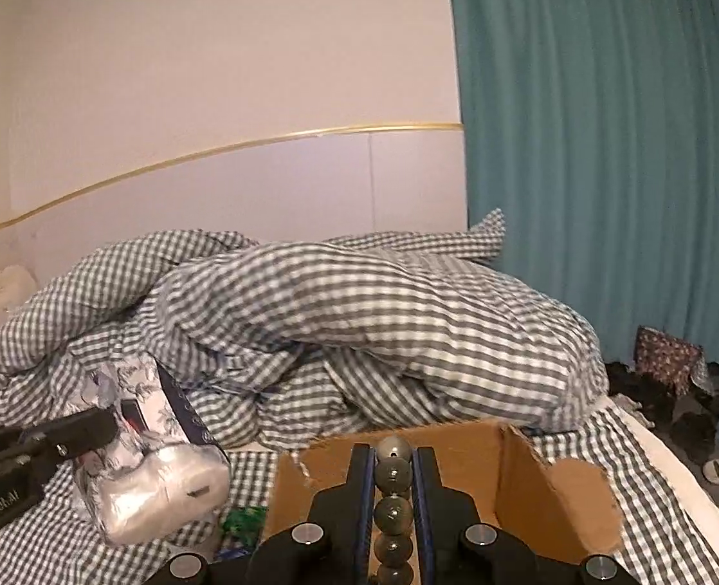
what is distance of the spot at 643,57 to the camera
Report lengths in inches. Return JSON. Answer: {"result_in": 47.9}
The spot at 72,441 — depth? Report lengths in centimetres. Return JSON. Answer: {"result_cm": 14.4}
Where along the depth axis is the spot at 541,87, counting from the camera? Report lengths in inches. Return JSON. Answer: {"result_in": 51.3}
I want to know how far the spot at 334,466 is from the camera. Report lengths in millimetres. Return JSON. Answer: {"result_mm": 401}
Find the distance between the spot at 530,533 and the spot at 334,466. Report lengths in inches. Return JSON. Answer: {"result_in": 8.7}
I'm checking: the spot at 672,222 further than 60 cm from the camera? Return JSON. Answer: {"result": true}
